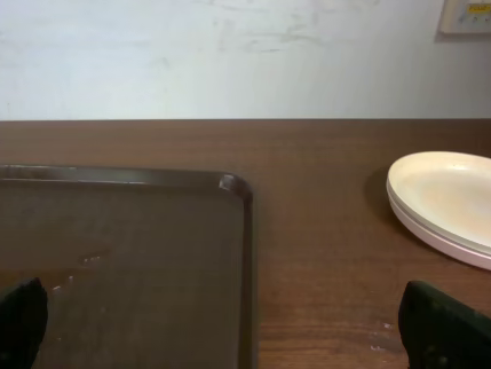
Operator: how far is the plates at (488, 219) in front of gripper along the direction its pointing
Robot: ~259 millimeters
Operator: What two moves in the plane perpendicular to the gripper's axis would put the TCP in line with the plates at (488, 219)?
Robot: 281 millimeters to the right, then 146 millimeters down
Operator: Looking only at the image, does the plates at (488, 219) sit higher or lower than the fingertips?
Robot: higher
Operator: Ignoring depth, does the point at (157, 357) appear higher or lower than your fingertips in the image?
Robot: lower
